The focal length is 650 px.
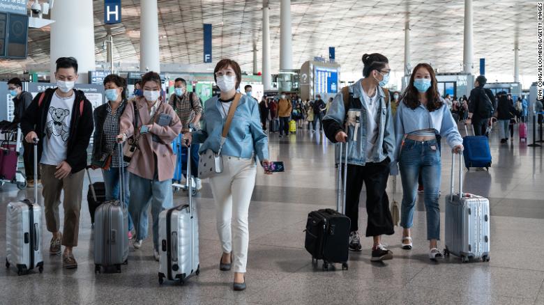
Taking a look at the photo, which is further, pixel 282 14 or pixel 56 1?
pixel 282 14

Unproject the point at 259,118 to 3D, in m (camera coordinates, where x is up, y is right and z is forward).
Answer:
(0.27, -0.10, 5.26)

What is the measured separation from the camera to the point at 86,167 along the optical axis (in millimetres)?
5859

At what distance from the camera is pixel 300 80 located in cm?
4503

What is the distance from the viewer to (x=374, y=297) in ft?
15.2

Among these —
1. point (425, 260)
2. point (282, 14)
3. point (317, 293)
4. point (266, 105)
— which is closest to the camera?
point (317, 293)

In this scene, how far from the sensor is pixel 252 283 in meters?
5.05

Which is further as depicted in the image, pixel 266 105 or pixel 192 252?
pixel 266 105

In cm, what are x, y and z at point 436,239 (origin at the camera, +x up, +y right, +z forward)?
(-77, 147, 581)

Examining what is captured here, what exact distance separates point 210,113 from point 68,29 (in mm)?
10908

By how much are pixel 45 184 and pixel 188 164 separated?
1.31 meters

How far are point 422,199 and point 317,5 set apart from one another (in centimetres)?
5242

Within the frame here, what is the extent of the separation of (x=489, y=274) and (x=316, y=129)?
1154 inches

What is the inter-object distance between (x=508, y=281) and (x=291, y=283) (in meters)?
1.65

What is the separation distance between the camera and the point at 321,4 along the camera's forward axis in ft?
195

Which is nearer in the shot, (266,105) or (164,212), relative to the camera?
(164,212)

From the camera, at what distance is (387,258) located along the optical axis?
5.68 m

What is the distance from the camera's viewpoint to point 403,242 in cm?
622

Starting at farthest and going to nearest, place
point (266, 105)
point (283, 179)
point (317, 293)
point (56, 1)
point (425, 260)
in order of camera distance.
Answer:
1. point (266, 105)
2. point (56, 1)
3. point (283, 179)
4. point (425, 260)
5. point (317, 293)

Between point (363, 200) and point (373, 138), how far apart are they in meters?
3.67

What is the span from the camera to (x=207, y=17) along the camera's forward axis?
6400cm

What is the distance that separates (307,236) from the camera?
5.64 m

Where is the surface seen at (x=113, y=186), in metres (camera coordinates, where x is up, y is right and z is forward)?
(-0.35, -1.63, 6.70)
